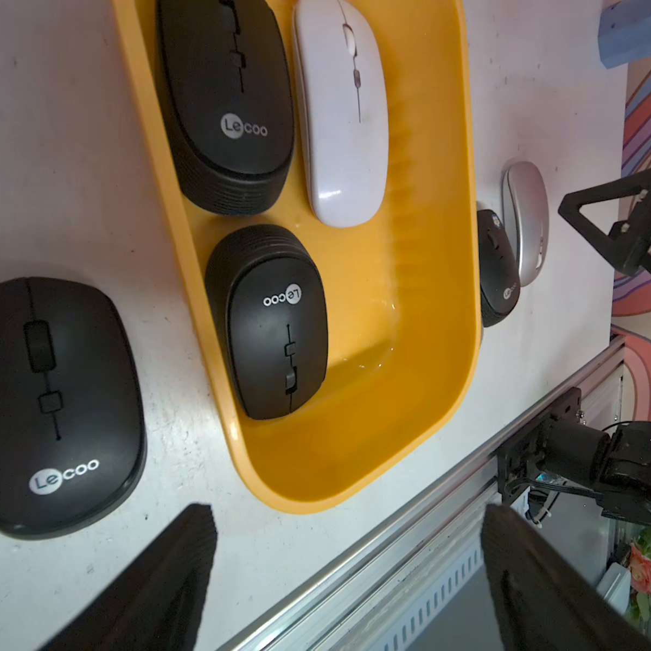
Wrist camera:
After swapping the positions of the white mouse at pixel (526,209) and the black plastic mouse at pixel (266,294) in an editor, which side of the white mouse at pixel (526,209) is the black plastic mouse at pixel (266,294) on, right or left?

right

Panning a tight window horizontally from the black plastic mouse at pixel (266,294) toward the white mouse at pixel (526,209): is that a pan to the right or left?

right

